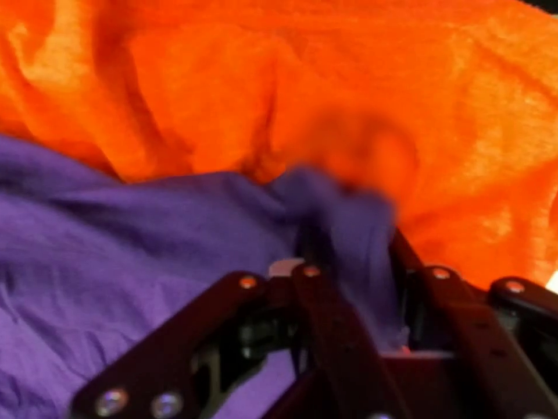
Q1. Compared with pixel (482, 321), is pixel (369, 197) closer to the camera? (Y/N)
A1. N

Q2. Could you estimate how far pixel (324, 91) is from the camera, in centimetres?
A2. 16.3 cm

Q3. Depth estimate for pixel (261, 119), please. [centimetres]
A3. 17.2 cm

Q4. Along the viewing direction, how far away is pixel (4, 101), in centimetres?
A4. 17.6 cm

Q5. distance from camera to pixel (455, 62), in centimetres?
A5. 15.4 cm

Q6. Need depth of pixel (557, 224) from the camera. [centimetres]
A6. 16.8 cm

